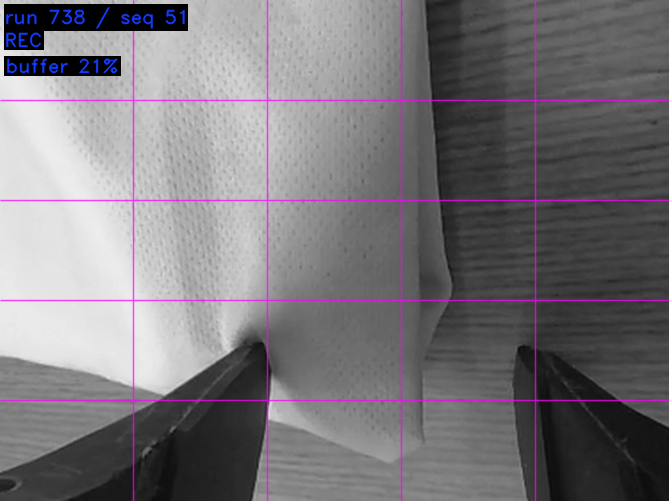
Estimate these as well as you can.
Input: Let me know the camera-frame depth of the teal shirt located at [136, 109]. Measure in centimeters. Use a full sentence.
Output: The distance between the camera and the teal shirt located at [136, 109] comes out to 14.3cm.
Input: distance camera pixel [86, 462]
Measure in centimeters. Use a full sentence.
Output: From the viewpoint of this photo, pixel [86, 462] is 8.7cm away.
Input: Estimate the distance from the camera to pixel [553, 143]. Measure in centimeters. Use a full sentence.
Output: The z-distance from the camera to pixel [553, 143] is 13.3cm.
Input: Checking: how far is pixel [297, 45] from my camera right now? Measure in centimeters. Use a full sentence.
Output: Relative to the camera, pixel [297, 45] sits at a depth of 12.9cm.
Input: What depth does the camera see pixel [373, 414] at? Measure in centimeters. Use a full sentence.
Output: The camera is separated from pixel [373, 414] by 13.9cm.
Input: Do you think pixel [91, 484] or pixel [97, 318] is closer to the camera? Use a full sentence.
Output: Looking at pixel [91, 484] and pixel [97, 318], the camera sits closer to pixel [91, 484].
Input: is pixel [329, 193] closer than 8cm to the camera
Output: no
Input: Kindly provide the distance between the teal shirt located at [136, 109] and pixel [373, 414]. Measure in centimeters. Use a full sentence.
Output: In the real scene, the teal shirt located at [136, 109] and pixel [373, 414] are separated by 7.7cm, point to point.
